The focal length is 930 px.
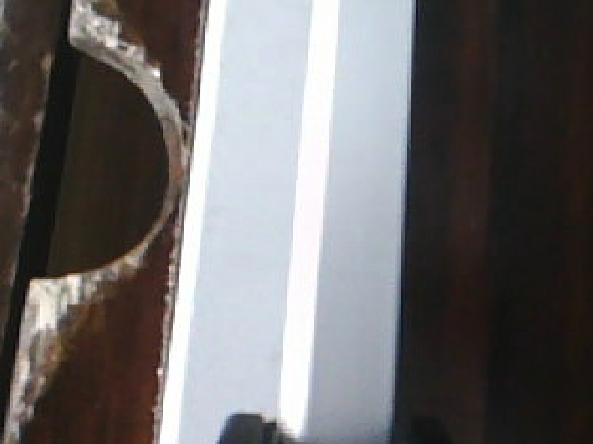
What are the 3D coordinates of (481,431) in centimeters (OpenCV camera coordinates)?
(4.1, 4.6, 20.6)

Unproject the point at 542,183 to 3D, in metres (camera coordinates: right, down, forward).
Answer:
(0.060, -0.009, 0.225)

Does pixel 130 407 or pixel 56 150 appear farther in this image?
pixel 56 150

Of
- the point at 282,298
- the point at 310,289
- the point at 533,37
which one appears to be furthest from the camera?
the point at 533,37

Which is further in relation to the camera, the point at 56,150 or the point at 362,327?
the point at 56,150

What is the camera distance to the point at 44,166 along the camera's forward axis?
0.190m

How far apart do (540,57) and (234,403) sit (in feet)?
0.438

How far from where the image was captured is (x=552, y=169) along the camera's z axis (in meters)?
0.227

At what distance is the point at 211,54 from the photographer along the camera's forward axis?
16.4cm

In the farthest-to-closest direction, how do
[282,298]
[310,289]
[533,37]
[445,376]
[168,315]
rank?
[533,37]
[445,376]
[168,315]
[282,298]
[310,289]

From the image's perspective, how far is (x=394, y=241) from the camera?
0.346ft

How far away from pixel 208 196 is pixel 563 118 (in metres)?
0.113

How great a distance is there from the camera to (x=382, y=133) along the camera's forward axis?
0.352 feet

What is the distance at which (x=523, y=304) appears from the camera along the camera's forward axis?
21.6cm

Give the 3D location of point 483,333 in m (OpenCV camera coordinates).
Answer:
(0.043, 0.025, 0.211)

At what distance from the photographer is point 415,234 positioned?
0.212 m

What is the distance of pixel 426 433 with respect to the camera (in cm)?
10.6

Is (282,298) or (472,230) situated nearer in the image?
(282,298)

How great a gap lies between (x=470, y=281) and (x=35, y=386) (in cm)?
9.7

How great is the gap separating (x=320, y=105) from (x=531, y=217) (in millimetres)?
127

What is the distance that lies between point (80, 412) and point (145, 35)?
0.255 feet

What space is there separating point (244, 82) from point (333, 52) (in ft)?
0.190

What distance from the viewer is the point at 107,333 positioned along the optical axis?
177 mm
